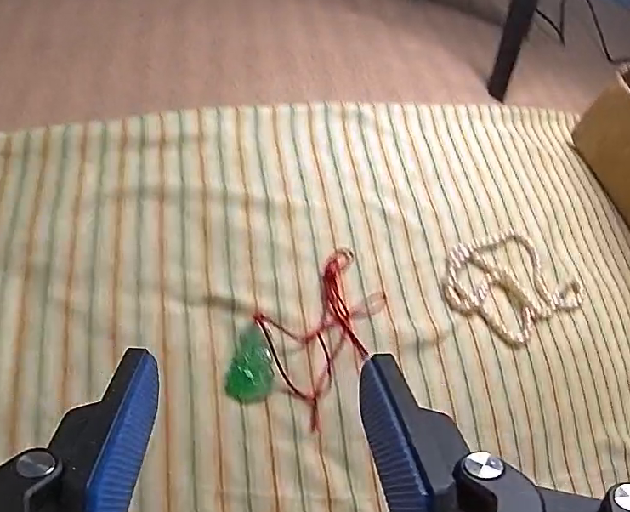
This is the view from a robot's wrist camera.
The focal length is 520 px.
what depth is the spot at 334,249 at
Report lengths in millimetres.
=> approx. 231 mm
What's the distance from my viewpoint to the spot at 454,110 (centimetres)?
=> approx. 30.5 cm
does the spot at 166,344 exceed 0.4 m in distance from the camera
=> no
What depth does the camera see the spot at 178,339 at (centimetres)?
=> approx. 19.0 cm
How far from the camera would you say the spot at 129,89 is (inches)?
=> approx. 10.0 in
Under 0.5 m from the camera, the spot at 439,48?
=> yes
